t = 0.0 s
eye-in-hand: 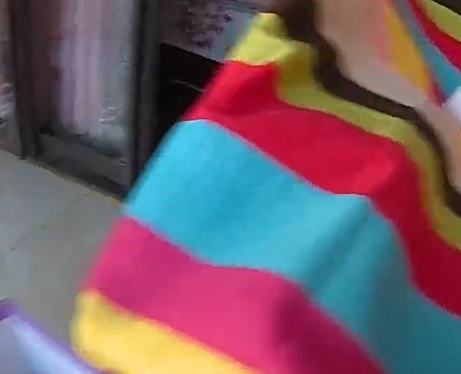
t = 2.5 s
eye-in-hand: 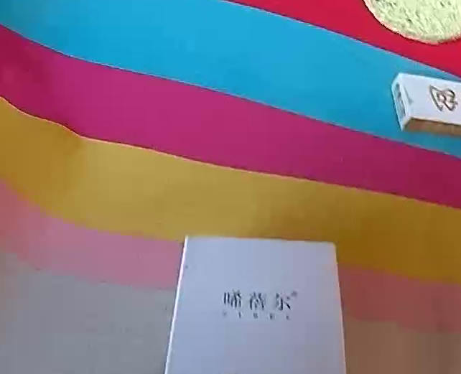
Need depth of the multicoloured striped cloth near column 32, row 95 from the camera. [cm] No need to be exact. 18 cm
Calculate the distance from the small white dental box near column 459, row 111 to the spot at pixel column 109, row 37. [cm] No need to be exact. 18 cm
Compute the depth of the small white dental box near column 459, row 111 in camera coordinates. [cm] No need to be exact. 21 cm
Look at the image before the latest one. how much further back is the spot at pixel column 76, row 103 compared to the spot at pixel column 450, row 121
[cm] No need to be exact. 100 cm
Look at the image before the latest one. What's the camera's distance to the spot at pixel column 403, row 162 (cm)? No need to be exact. 23 cm
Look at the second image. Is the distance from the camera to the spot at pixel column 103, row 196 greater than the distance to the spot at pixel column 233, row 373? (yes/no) Yes
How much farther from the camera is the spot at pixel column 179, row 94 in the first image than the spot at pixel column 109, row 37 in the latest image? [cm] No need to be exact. 167 cm
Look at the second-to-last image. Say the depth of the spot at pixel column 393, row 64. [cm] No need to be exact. 37 cm
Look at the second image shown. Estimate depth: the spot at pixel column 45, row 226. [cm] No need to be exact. 15 cm
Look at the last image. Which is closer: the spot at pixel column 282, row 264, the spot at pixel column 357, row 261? The spot at pixel column 282, row 264
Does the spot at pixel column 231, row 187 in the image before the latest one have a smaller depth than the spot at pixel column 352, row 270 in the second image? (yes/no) No
